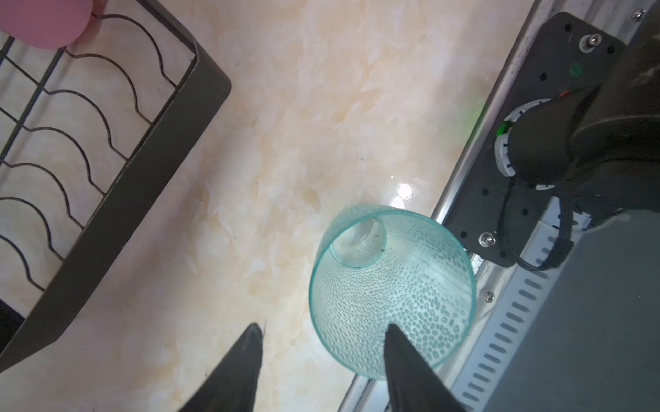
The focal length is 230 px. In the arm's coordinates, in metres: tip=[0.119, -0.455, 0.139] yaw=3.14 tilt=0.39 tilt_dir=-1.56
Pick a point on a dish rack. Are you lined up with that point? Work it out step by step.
Dish rack: at (200, 92)
Where the gripper would land: (322, 313)
Gap right in the picture ≈ -0.085 m
Gap up in the picture ≈ 0.121 m
Picture right, in the arm's axes = (cos(yaw), sin(yaw)) = (cos(3.14), sin(3.14)) = (-1.000, 0.002)
Picture up, in the arm's axes = (-sin(yaw), cos(yaw)) = (-0.002, -1.000)
Move = gap right × picture right + gap up × picture up = -0.085 × (-1.000, 0.002) + 0.121 × (-0.002, -1.000) = (0.085, -0.121) m
Target = tip + move = (0.119, -0.455) + (0.085, -0.121) = (0.204, -0.576) m
Length of the move = √(0.085² + (-0.121)²) = 0.148 m
Lined up (within 0.02 m)? 0.148 ≥ 0.02, so no
